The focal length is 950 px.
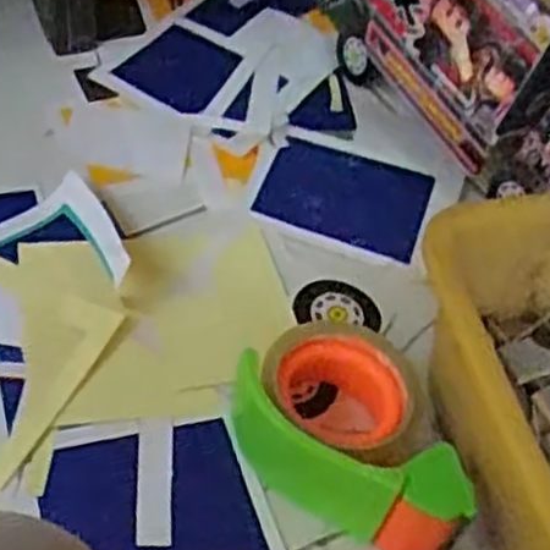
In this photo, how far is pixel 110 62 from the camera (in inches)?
30.67

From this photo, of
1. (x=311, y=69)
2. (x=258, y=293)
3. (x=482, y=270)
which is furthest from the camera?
(x=311, y=69)

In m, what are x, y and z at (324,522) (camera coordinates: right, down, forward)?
(0.027, 0.141, 0.544)

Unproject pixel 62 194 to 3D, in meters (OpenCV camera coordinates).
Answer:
(-0.148, -0.056, 0.649)

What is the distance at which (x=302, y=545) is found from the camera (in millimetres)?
533

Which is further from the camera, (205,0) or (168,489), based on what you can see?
(205,0)

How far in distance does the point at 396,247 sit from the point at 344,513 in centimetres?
22.1

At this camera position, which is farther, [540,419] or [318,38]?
[318,38]

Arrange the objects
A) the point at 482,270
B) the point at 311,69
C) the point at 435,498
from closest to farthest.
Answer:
the point at 435,498
the point at 482,270
the point at 311,69

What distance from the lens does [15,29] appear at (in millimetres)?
882

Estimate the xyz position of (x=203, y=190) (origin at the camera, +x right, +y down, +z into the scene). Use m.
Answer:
(-0.053, -0.062, 0.694)

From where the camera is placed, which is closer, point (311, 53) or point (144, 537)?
point (144, 537)

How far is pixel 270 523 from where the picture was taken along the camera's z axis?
1.767 feet

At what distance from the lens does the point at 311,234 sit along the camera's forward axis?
0.68m

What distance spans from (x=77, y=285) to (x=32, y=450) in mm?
120

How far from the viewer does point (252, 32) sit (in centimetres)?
84.0

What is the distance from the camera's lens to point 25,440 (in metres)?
0.54

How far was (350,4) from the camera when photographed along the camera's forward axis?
771 millimetres

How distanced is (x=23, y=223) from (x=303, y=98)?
10.39 inches

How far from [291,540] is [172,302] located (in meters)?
0.18

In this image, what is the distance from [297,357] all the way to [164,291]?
114 millimetres

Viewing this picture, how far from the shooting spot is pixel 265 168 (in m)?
0.72

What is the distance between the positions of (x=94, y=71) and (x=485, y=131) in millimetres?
318
